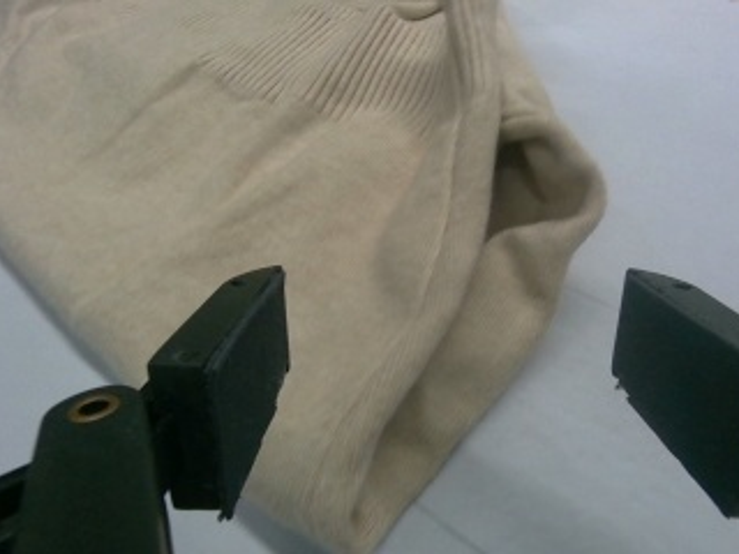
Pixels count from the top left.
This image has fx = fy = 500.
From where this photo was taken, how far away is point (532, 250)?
17.5 centimeters
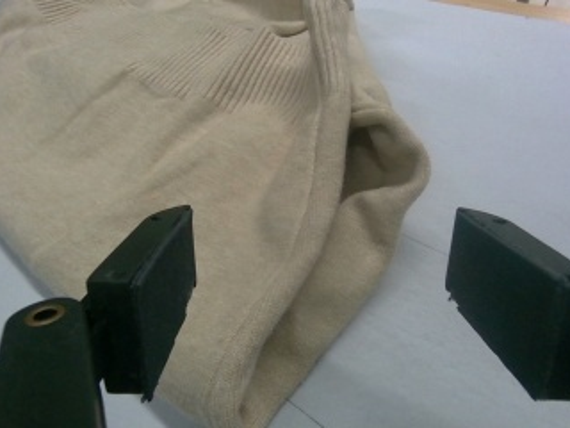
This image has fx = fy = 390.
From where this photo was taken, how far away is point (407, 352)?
16.2 centimeters
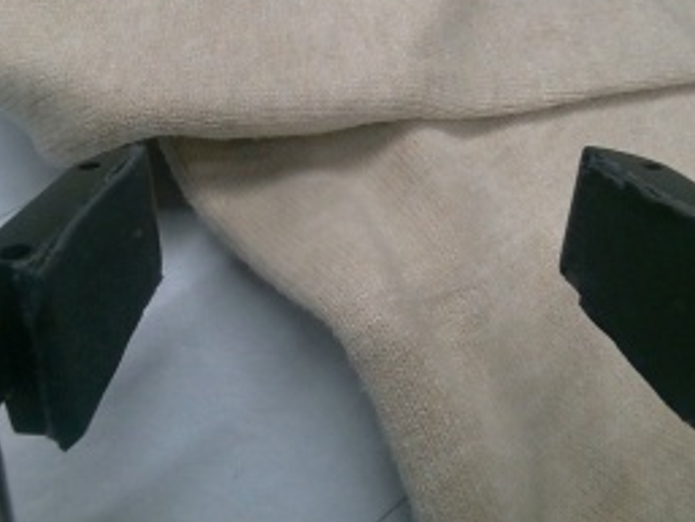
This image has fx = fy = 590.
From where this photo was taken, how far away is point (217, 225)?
11.9 centimeters
